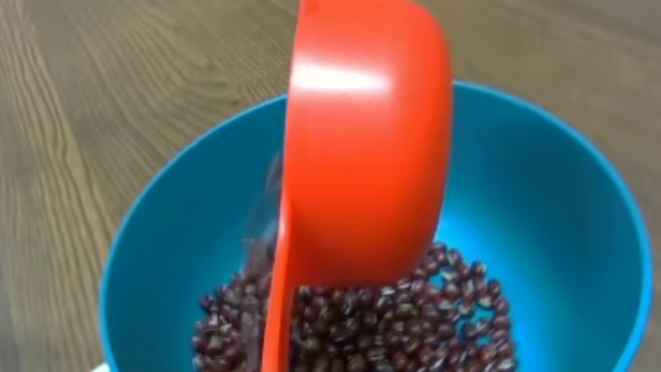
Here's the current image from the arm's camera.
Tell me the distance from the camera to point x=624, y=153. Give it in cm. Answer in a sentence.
That's 34.2cm.
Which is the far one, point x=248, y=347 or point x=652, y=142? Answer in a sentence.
Point x=652, y=142 is farther.
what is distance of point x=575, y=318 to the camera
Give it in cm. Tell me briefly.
Approximately 19.6cm.
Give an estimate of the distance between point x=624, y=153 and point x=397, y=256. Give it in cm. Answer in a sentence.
It comes to 27.9cm.
